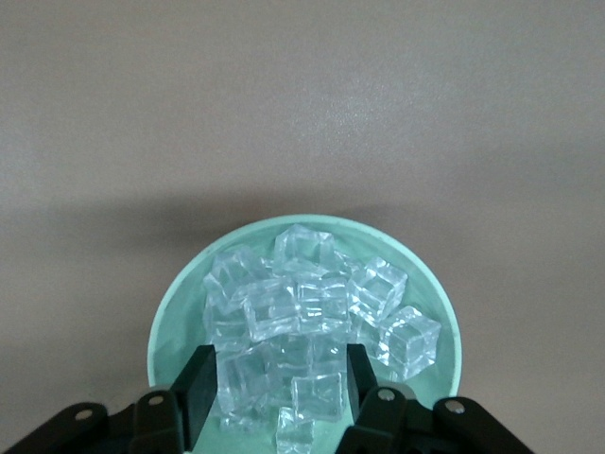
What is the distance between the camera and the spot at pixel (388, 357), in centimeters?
16.9 cm
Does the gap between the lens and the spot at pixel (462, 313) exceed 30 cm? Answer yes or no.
No
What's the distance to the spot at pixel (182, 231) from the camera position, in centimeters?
19.9 cm
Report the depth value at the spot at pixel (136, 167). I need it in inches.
7.6 in
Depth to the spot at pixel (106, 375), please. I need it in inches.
8.3 in
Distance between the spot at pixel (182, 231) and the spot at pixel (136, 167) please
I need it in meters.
0.041 m
